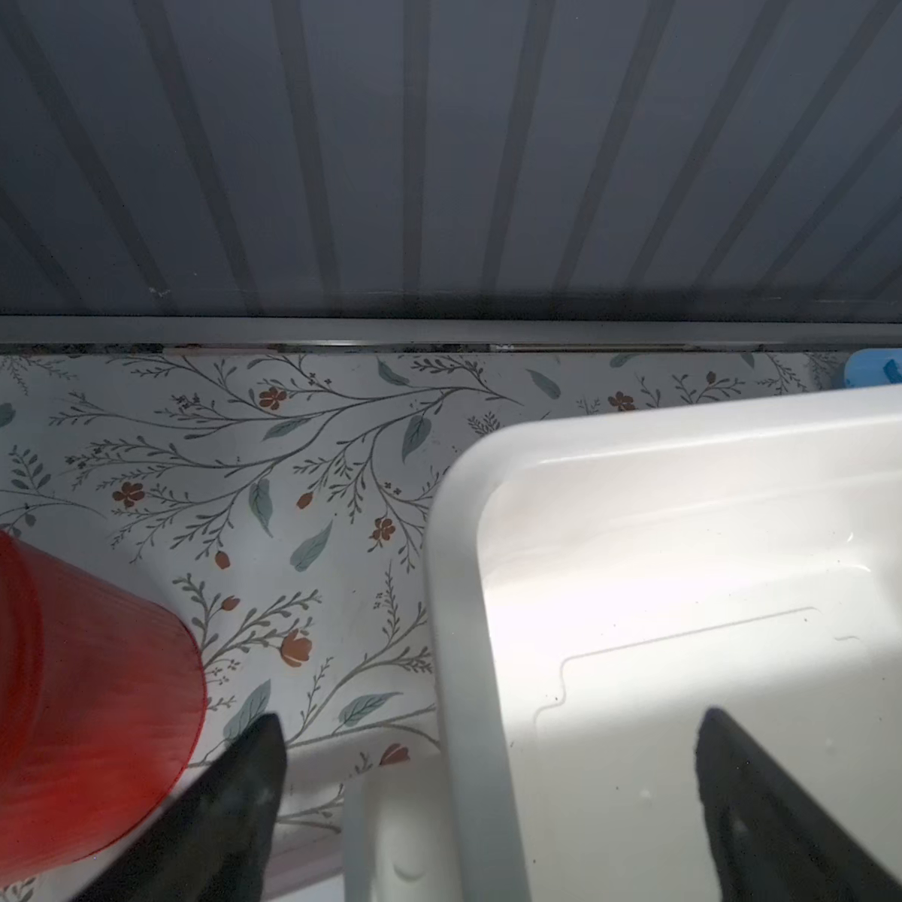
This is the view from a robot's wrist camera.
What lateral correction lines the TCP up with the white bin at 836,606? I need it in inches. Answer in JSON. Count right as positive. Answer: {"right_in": 8.3}
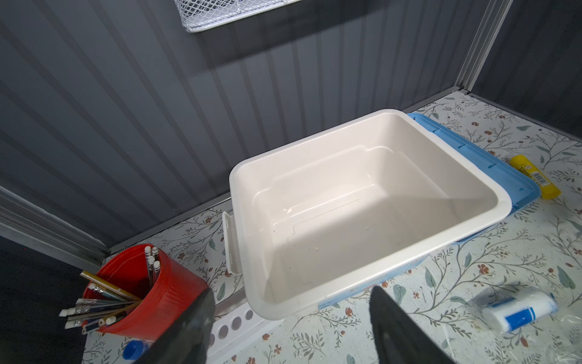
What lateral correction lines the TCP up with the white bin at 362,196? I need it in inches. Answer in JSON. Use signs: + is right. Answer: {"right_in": 6.7}
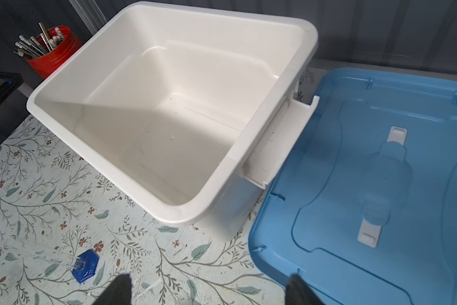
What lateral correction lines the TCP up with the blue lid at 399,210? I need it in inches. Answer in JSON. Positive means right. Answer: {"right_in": 9.0}
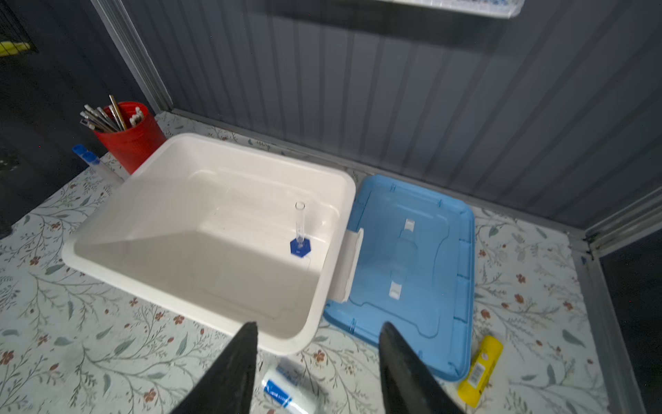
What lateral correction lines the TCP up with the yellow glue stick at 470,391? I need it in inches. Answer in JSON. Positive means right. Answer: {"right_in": 8.4}
